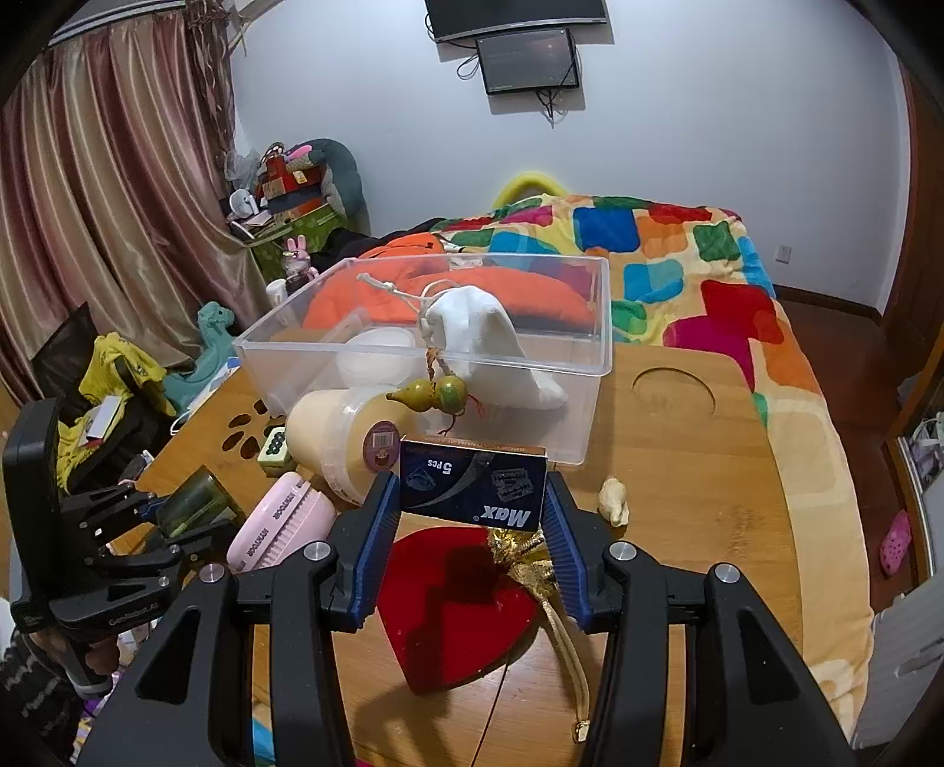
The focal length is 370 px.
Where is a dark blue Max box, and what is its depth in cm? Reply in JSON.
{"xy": [472, 491], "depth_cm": 11.3}
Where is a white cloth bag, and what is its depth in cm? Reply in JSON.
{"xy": [490, 337], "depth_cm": 17.5}
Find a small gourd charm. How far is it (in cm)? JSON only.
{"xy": [437, 392], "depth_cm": 18.1}
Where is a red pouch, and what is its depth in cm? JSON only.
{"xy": [460, 607], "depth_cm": 13.8}
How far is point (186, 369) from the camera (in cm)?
141.2
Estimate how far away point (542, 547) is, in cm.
14.2
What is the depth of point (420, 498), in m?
0.116
